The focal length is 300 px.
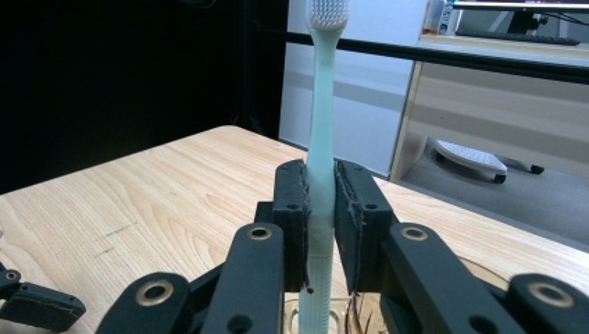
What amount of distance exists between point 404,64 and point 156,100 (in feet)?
3.538

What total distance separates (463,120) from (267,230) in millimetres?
1434

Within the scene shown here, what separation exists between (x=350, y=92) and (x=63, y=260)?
4.575ft

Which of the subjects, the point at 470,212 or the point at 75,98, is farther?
the point at 75,98

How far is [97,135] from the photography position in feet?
3.719

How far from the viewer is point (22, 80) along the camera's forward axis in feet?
2.985

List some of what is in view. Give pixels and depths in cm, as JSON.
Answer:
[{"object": "toothbrush", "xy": [320, 139], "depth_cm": 9.9}]

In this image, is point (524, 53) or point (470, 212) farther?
point (524, 53)

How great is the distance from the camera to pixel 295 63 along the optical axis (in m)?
1.549

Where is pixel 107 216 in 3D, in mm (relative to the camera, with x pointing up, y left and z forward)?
(-52, 194, 312)

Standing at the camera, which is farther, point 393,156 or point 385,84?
point 393,156

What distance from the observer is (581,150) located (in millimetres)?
1093

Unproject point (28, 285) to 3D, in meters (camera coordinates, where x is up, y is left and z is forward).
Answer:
(-0.074, 0.164, 0.186)

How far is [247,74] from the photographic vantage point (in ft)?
4.762

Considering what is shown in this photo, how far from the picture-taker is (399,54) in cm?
103.7

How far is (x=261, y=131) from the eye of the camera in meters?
1.600

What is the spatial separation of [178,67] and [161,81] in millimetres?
96

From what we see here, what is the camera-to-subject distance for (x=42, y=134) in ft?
3.276
